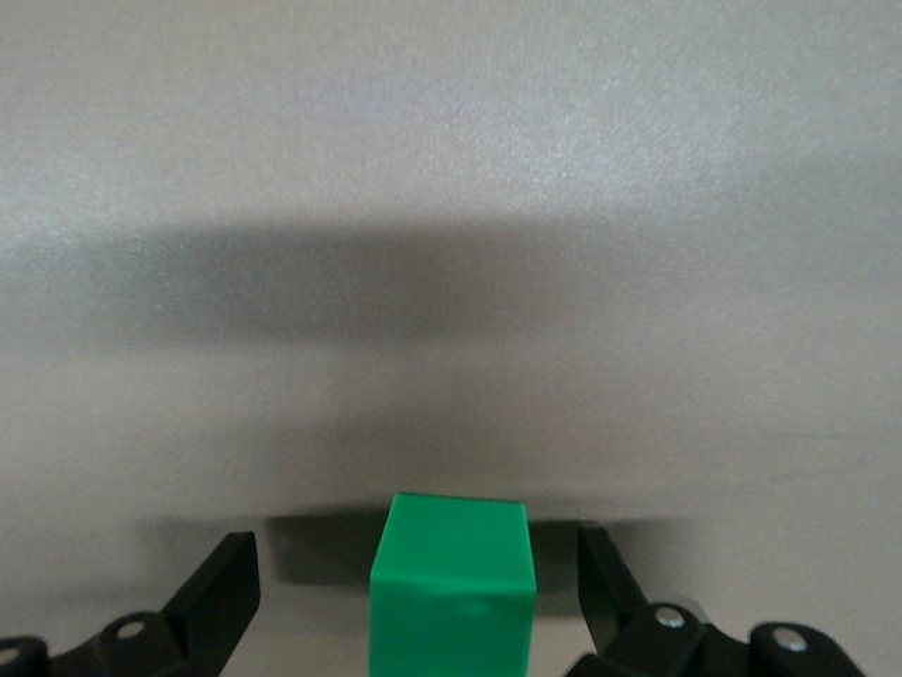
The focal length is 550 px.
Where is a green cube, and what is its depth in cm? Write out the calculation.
Pixel: (453, 577)
Opposite edges: (371, 584), (535, 588)
Span in the image = sqrt((535 - 371)**2 + (588 - 584)**2) = 164 px
Real span ~ 3.4 cm
Distance from the camera = focal length * real span / span in the image = 550 * 3.4 / 164 = 11.4 cm
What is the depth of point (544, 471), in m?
0.14
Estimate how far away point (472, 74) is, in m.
0.12
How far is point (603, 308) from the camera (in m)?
0.13
